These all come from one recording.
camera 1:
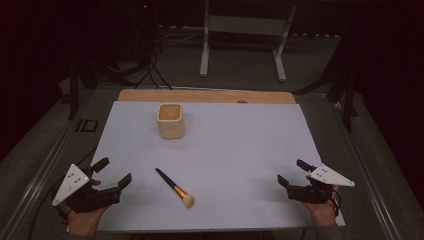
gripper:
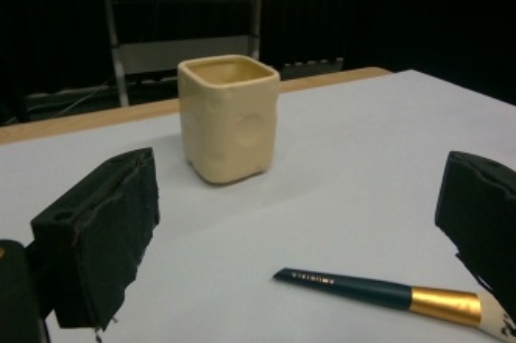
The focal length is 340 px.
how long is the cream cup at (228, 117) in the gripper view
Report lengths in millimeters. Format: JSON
{"estimate_mm": 139}
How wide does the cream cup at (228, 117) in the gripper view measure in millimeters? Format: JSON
{"estimate_mm": 98}
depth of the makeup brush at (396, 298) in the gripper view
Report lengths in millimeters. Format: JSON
{"estimate_mm": 238}
